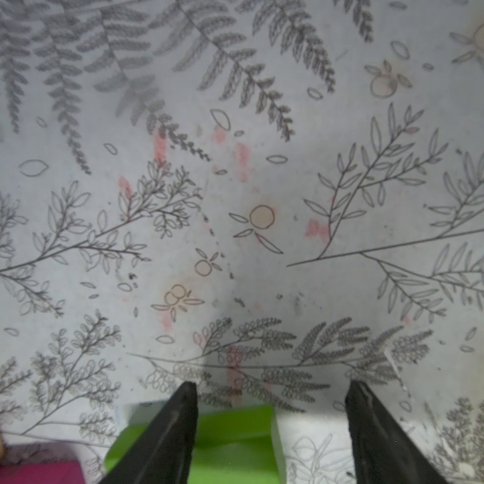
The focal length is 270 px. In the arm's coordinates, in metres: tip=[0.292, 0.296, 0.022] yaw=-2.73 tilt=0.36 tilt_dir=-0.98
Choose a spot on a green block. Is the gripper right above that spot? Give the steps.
Green block: pixel (237, 451)
Spot straight below the gripper: (275, 379)
Offset right in the image: about -0.012 m
Offset up in the image: about -0.015 m
Image right, in the arm's axes = (cos(yaw), sin(yaw)) = (cos(-2.73), sin(-2.73)) = (-0.916, -0.400)
Image up, in the arm's axes = (-sin(yaw), cos(yaw)) = (0.400, -0.916)
Move = offset right * image right + offset up * image up = -0.012 * (-0.916, -0.400) + (-0.015) * (0.400, -0.916) = (0.005, 0.019) m
Target = tip + move = (0.292, 0.296) + (0.005, 0.019) = (0.297, 0.315) m
Length of the move = sqrt(0.005^2 + 0.019^2) = 0.01965 m
Lined up (within 0.02 m)? 0.01965 < 0.02, so yes
